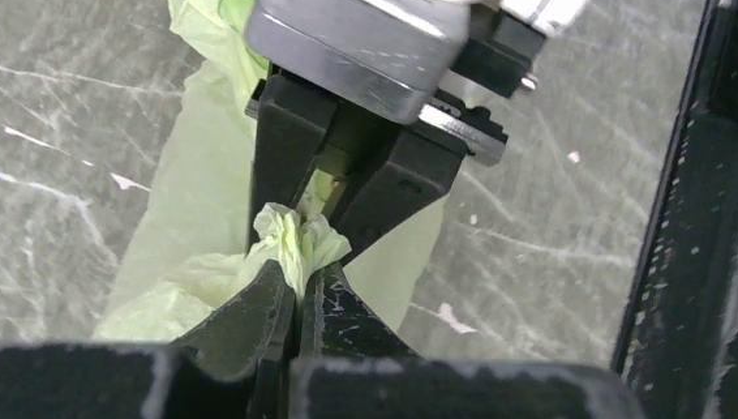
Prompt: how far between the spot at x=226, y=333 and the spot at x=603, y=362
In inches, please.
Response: Approximately 16.7in

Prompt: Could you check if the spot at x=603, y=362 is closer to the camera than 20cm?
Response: No

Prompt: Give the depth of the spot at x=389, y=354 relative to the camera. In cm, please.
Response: Approximately 7.9cm

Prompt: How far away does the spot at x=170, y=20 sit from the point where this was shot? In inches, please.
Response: Approximately 20.3in

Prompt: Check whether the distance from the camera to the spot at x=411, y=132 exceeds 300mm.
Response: No

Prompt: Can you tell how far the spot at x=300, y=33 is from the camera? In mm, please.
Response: Approximately 118mm

